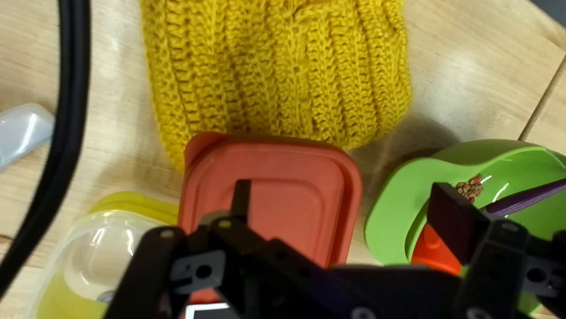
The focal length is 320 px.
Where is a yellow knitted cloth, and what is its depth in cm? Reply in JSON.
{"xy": [278, 70], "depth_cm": 22.6}
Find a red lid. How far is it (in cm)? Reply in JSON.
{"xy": [292, 203], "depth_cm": 21.4}
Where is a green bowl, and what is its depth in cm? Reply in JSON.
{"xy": [391, 221], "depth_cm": 25.7}
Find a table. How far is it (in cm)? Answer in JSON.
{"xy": [464, 80], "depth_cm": 31.1}
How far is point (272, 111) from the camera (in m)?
0.23
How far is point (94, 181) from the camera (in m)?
0.24
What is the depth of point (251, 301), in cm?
9.9
